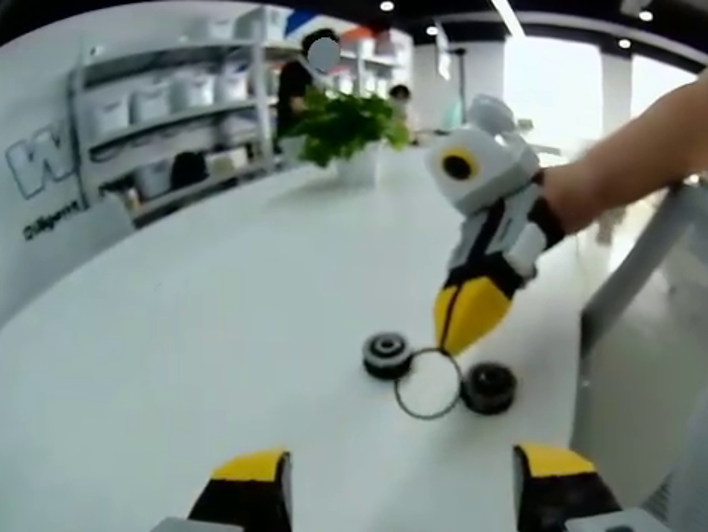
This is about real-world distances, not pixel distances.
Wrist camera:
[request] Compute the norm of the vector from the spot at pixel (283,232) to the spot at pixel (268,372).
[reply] 390 mm
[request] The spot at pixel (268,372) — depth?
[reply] 275 mm
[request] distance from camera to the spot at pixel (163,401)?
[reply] 250 mm
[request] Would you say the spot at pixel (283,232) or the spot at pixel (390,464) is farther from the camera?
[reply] The spot at pixel (283,232)
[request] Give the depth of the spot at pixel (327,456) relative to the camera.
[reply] 191 mm
